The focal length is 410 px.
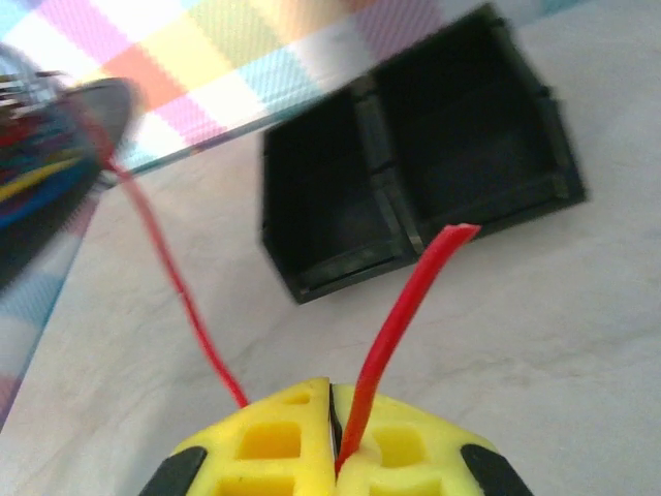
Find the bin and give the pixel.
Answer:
[412, 176]

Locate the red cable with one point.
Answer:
(403, 310)

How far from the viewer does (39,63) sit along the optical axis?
1.855 ft

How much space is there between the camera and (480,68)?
36.9 cm

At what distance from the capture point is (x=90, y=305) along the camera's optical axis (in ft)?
2.00

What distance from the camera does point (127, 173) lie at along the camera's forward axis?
2.528 feet

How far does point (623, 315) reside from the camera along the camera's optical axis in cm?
25.5

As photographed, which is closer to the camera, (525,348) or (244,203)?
(525,348)

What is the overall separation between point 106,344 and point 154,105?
0.35 metres

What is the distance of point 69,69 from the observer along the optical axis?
569mm

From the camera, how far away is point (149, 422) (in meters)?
0.43

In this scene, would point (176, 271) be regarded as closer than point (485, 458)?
No

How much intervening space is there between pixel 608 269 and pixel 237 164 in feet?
1.49

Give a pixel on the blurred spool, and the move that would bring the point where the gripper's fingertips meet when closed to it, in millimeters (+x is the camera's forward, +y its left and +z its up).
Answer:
(62,155), offset (60, 102, 71)

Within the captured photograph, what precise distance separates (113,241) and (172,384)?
32.9 cm

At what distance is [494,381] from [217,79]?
496 millimetres

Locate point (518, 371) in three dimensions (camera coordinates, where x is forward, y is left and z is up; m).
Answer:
(0.272, -0.130, -0.082)

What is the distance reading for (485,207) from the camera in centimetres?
29.1

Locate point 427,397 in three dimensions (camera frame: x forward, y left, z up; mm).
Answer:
(296, -74, -108)

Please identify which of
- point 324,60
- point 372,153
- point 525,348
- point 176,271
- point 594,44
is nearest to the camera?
point 525,348
